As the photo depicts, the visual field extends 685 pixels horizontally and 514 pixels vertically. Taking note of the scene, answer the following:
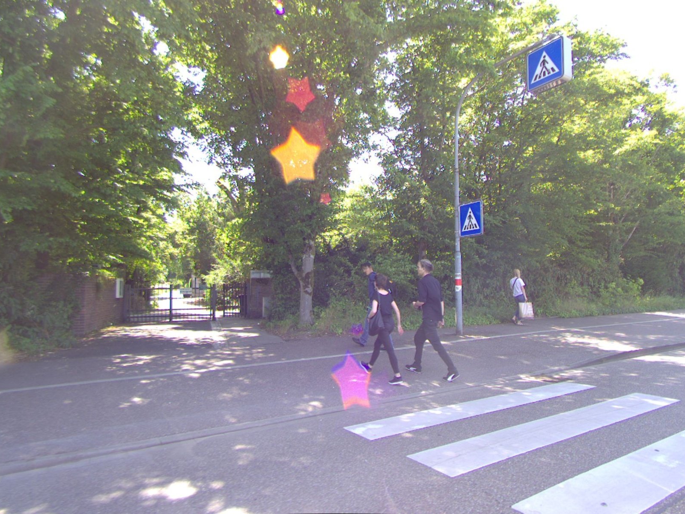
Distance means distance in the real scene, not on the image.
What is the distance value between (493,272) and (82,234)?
1316 centimetres

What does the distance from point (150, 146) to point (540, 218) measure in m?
15.7

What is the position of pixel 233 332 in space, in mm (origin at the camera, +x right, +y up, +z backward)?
(-2721, -1795, -10459)

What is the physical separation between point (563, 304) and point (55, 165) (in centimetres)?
1583

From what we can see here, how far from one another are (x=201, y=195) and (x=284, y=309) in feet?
88.4

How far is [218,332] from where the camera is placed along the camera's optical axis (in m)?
10.5

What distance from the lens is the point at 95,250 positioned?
34.0 ft

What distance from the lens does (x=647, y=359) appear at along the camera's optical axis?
309 inches

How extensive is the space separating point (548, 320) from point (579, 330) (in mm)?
1865

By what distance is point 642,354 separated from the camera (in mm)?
8408

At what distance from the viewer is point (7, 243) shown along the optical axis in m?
8.06

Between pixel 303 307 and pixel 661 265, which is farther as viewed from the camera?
pixel 661 265

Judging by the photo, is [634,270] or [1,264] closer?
[1,264]

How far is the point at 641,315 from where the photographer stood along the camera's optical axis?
47.7ft

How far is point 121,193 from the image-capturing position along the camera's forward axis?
31.3 feet

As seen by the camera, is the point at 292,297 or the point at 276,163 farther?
the point at 292,297

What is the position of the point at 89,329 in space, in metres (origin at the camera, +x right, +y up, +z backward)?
(-6.31, -1.72, -10.46)

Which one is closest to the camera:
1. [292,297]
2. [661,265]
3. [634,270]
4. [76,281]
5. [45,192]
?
[45,192]

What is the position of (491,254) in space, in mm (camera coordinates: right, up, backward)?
(5302, 74, -15023)

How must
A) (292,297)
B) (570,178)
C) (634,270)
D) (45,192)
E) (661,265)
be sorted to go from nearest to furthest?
(45,192) < (292,297) < (570,178) < (634,270) < (661,265)

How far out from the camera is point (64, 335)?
9.01m

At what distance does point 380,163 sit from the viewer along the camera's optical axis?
9.16 metres

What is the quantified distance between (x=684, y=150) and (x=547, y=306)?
19.4 metres
